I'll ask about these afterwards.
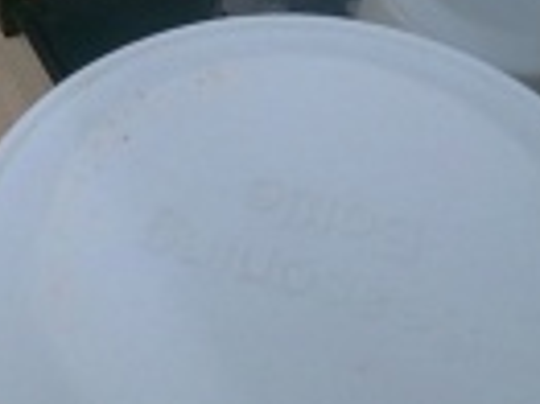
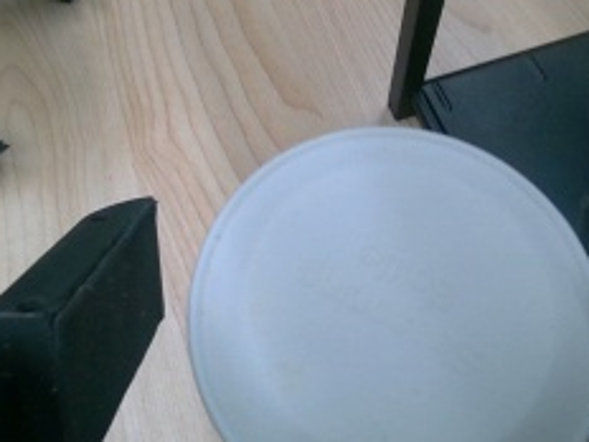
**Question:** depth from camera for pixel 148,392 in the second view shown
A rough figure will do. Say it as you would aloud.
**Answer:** Twenty-one centimetres

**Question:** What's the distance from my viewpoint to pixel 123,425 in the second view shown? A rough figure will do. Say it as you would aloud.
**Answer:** Twenty-one centimetres

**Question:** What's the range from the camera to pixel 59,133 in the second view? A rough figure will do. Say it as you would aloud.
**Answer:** Twenty-five centimetres

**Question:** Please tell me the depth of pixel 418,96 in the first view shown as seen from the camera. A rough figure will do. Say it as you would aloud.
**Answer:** Nine centimetres

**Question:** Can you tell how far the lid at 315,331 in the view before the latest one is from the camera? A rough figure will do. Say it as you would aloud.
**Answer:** Seven centimetres

